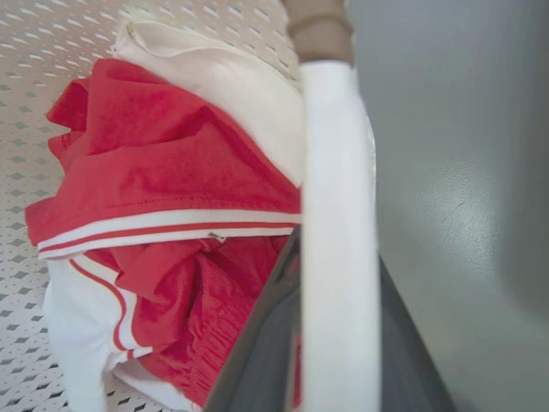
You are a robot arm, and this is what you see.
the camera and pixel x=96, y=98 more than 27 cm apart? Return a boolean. false
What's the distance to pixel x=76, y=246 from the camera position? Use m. That's 0.167 m.
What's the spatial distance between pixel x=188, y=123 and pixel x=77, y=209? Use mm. It's about 65 mm.
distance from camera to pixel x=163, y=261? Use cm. Its depth is about 15.8 cm.
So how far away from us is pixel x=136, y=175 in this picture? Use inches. Its depth is about 6.1 in.
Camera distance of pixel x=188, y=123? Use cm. Somewhere near 16.9 cm.
